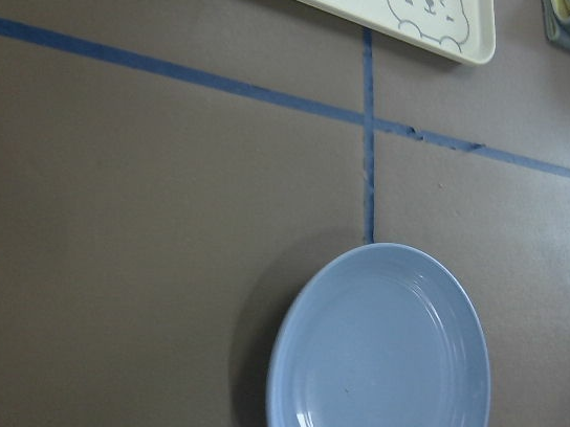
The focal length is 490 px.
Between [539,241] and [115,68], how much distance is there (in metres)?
0.417

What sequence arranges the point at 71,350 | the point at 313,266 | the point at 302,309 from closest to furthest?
the point at 71,350
the point at 302,309
the point at 313,266

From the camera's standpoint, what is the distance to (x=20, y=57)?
0.267 metres

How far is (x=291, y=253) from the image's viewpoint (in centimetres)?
33.8

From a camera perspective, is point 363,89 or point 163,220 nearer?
point 163,220

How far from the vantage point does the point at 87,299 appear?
0.270 metres

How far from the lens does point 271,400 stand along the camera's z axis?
0.953 feet

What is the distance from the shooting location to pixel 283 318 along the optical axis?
32.9 cm

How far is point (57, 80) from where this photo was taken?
27.5 cm

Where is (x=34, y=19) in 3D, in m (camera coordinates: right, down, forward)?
(-0.140, -0.109, 0.273)

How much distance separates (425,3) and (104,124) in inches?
12.07

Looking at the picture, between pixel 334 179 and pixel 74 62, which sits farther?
pixel 334 179

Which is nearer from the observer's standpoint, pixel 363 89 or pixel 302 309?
pixel 302 309

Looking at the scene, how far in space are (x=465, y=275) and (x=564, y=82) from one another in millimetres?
277

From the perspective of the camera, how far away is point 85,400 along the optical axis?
264 millimetres

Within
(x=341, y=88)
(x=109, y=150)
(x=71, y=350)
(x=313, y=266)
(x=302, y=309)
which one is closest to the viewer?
(x=71, y=350)

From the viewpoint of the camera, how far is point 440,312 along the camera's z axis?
390 millimetres

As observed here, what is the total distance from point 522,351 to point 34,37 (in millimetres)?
461

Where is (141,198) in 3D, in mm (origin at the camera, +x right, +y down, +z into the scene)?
(-85, -9, 291)

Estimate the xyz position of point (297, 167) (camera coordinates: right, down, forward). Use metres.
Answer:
(0.009, -0.033, 0.348)

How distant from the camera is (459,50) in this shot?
45.0 centimetres

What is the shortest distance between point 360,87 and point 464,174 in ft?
0.429

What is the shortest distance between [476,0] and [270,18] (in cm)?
23.9
